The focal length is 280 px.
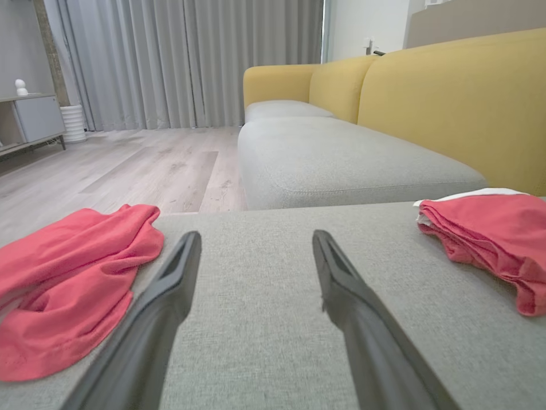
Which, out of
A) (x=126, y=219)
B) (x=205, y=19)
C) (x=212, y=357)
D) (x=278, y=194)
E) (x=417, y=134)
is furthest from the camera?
(x=205, y=19)

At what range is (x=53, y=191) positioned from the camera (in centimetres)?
153.8

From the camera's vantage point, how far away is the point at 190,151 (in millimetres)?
2330

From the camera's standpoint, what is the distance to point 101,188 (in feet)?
5.151

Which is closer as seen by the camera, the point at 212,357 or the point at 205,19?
the point at 212,357

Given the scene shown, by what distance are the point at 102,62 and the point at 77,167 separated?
74.46 inches

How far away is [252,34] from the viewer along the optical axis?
3.243 m

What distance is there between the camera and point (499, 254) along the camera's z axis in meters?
0.240

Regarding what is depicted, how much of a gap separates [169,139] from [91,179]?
1.244 metres

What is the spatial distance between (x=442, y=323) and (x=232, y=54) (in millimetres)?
3639

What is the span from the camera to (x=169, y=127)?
11.488 ft

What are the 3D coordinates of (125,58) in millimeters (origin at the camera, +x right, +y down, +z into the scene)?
(-1709, -1696, 3163)

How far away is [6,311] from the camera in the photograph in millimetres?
192

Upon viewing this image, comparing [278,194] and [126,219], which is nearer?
[126,219]

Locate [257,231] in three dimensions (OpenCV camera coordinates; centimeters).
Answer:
(-2.0, 3.4, 36.0)

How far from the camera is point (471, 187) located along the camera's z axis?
2.240 feet

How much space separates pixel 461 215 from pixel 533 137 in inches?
21.59

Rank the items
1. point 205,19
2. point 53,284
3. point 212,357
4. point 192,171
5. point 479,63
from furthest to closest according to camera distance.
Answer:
1. point 205,19
2. point 192,171
3. point 479,63
4. point 53,284
5. point 212,357

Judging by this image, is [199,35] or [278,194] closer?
[278,194]

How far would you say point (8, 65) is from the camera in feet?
7.286

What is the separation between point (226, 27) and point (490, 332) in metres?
3.704

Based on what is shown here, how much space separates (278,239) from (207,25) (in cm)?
357.0

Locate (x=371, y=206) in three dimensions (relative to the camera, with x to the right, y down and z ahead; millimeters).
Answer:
(154, 2, 451)
